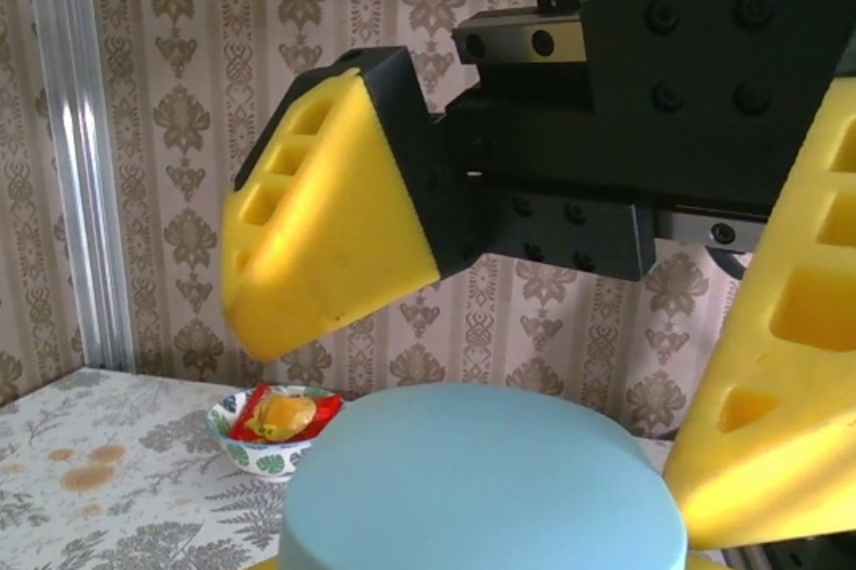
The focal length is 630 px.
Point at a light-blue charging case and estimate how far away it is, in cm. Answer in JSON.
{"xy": [482, 564], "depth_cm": 4.8}
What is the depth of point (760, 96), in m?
0.11
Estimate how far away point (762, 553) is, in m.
0.50
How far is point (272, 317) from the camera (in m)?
0.13
